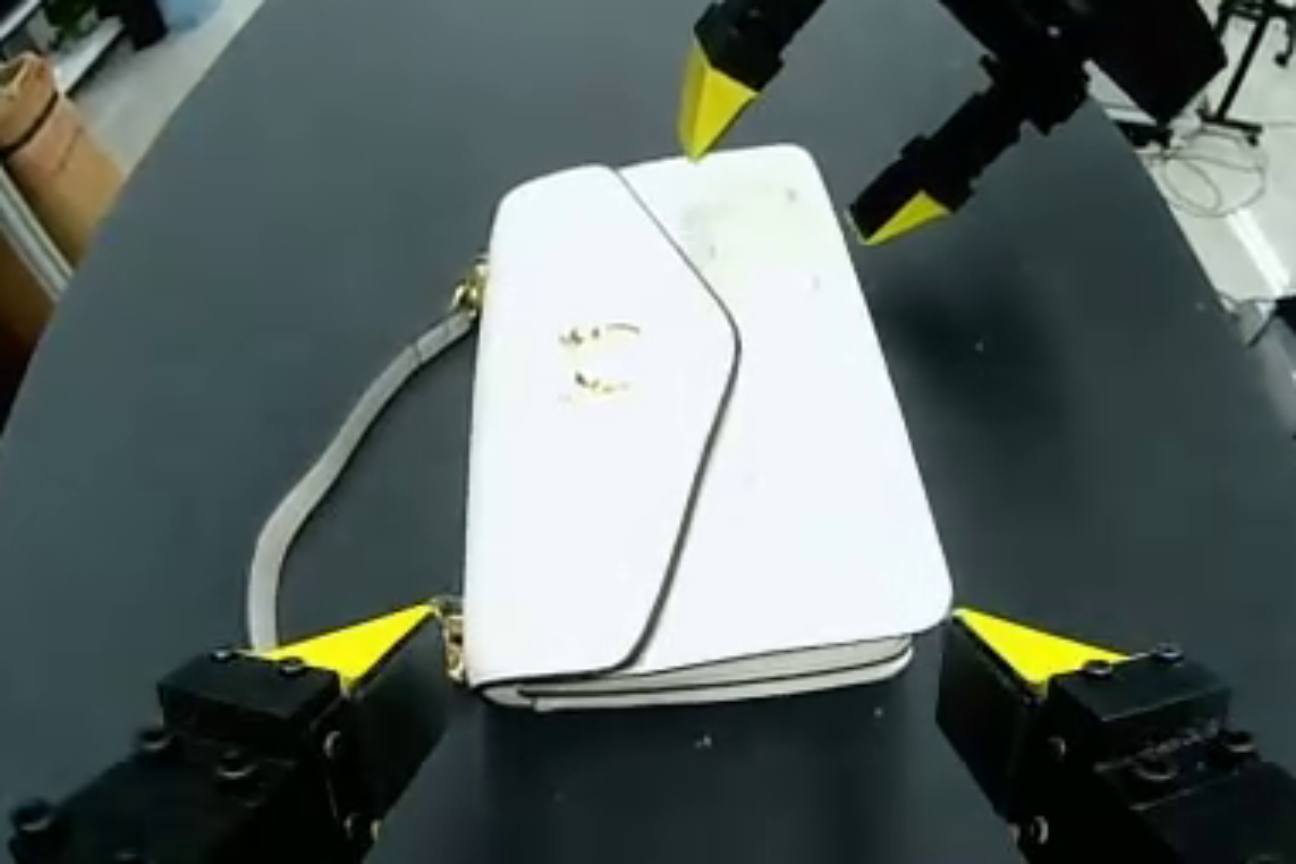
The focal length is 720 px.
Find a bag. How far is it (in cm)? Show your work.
Pixel: (678, 420)
Endpoints: (470, 455), (899, 406)
Size in the image = √((899 - 470)² + (455 - 406)²) = 432 px
Actual size ≈ 13.4 cm
Depth = focal length × actual size / size in the image = 720 × 13.4 / 432 = 22.3 cm
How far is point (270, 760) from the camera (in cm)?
5.9
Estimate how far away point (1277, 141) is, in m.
1.712
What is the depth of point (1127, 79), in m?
0.160
